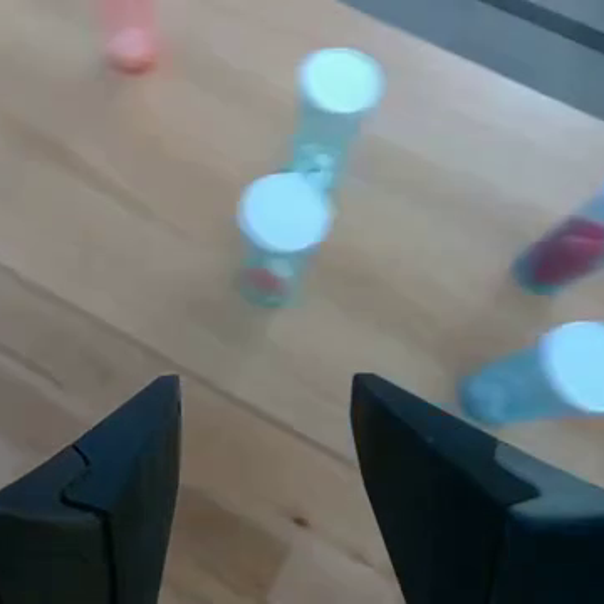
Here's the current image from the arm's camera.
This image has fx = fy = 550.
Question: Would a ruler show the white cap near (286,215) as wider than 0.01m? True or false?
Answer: True

